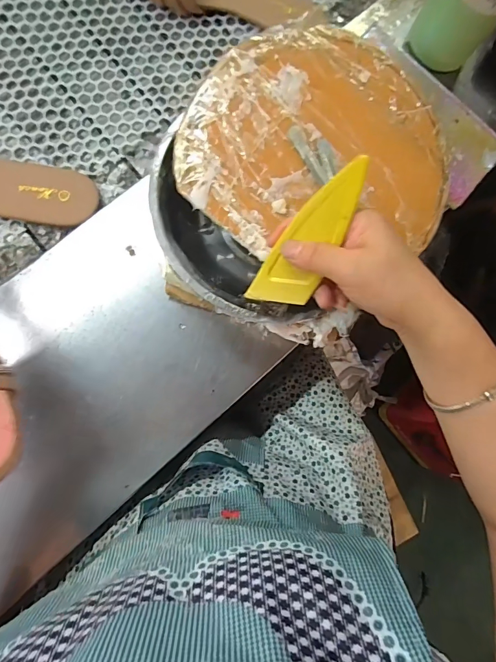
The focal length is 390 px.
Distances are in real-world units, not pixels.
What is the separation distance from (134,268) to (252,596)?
0.311 meters

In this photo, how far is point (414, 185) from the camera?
37.1 centimetres

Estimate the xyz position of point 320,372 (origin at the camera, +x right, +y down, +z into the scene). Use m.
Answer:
(0.099, 0.056, 0.531)

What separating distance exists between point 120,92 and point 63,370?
32.5 cm

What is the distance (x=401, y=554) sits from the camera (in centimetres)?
120.9

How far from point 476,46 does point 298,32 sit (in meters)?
0.247

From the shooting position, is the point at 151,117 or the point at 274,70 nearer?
the point at 274,70

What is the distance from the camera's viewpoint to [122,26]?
0.466 meters

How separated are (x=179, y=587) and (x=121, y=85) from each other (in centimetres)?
50.4

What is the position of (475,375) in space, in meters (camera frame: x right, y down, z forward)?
(0.162, 0.032, 0.280)

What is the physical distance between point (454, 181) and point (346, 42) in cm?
19.0

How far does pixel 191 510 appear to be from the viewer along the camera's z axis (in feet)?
1.235

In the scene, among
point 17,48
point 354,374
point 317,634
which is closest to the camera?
point 317,634

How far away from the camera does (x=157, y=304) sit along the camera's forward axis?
407mm

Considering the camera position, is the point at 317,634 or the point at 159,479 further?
the point at 159,479

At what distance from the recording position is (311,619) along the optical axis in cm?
21.5

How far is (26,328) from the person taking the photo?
1.286 feet

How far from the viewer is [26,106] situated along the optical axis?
44.2 cm

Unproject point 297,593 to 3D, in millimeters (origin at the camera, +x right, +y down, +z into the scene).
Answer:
(29, 152, 227)

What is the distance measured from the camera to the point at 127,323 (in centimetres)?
40.0

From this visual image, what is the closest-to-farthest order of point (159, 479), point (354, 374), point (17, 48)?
point (159, 479), point (17, 48), point (354, 374)

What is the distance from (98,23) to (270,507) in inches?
22.65

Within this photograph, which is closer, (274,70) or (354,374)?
(274,70)
